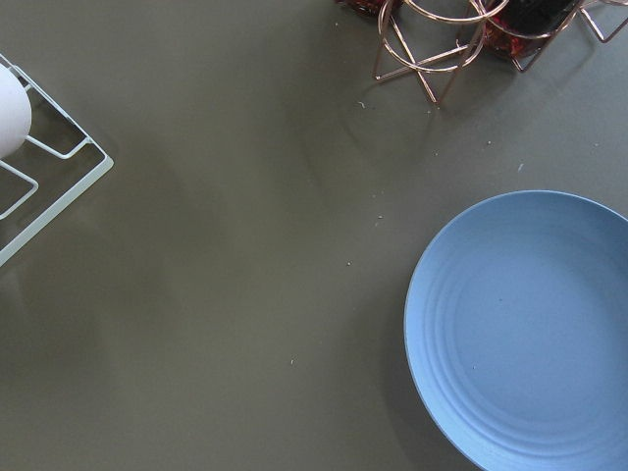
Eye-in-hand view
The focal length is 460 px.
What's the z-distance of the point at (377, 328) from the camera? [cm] 37.0 centimeters
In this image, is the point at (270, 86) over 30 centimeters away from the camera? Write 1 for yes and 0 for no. 1
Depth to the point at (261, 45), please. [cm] 42.7 centimeters
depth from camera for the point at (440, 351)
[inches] 14.2 inches
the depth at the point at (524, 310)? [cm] 37.0 centimeters
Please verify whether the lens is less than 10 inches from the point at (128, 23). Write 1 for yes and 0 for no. 0
